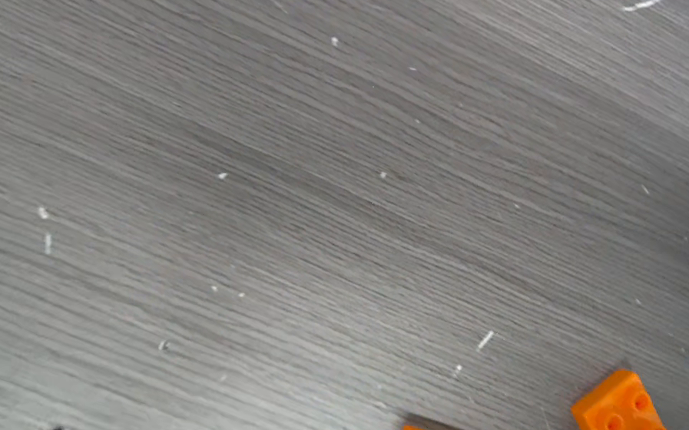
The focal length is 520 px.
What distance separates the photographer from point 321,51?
21.8 cm

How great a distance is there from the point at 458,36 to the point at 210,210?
133 millimetres

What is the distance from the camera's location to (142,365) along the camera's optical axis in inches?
7.51

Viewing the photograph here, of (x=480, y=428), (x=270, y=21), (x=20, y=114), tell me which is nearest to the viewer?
(x=20, y=114)

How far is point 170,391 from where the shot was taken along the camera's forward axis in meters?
0.194

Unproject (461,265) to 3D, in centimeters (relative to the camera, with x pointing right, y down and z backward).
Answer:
(4.9, 2.0, -23.2)

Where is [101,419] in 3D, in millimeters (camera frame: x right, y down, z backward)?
(-90, 71, -186)

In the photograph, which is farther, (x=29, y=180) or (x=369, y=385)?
(x=369, y=385)

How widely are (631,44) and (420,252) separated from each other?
0.148 m

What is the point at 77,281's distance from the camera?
0.606 feet

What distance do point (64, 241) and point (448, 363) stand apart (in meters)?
0.162

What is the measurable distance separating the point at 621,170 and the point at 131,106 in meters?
0.224

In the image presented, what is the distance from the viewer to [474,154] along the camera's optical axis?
0.236m

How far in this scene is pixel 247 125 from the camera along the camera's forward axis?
207 mm

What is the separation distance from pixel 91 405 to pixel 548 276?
0.197 meters

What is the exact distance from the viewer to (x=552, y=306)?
244mm

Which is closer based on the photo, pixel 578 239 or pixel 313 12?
pixel 313 12

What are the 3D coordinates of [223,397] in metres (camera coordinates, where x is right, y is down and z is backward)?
(-0.048, 0.066, -0.199)

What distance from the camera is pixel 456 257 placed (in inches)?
9.11

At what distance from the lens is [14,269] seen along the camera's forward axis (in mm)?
179

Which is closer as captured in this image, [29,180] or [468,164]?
[29,180]

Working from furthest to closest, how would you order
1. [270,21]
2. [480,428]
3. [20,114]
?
1. [480,428]
2. [270,21]
3. [20,114]

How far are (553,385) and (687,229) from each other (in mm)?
100
